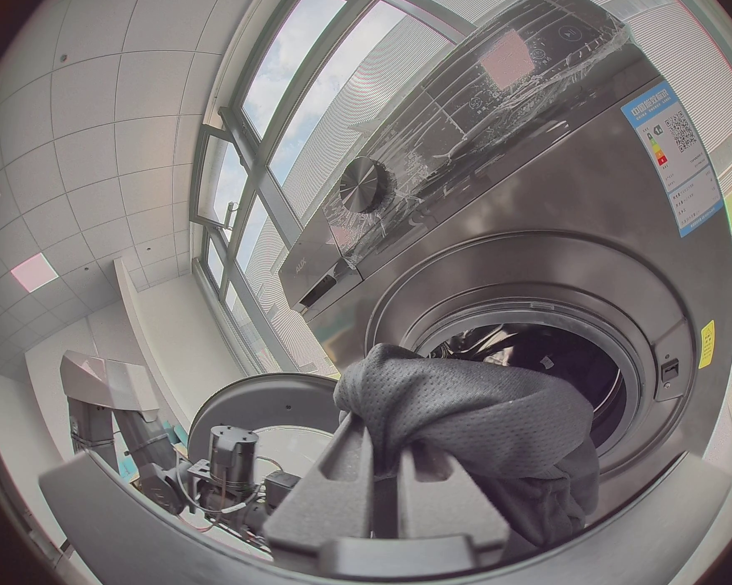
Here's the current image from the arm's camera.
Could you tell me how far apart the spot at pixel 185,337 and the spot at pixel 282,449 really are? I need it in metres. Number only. 3.852
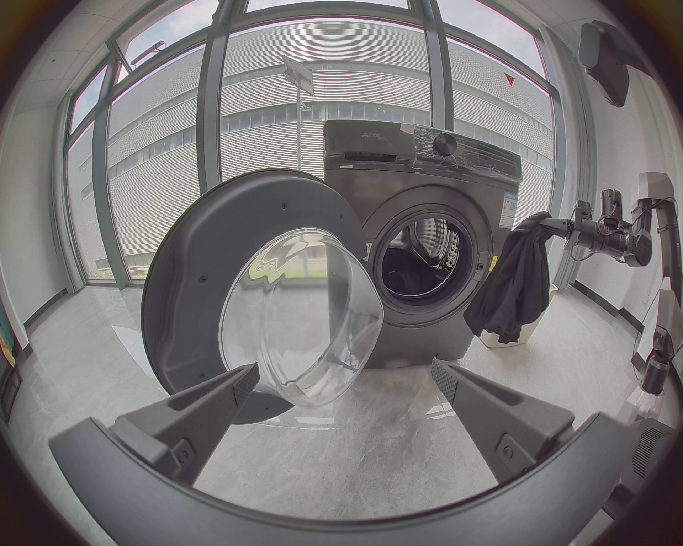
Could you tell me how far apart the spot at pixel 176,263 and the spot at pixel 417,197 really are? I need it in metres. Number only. 0.488
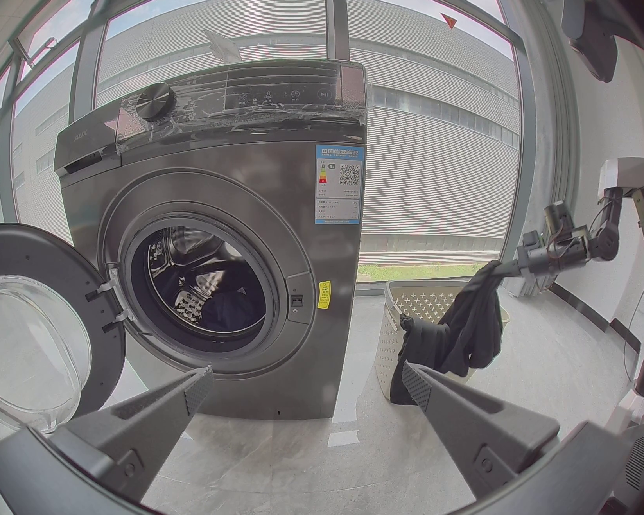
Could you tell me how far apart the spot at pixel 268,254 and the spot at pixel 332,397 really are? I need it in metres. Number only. 0.421
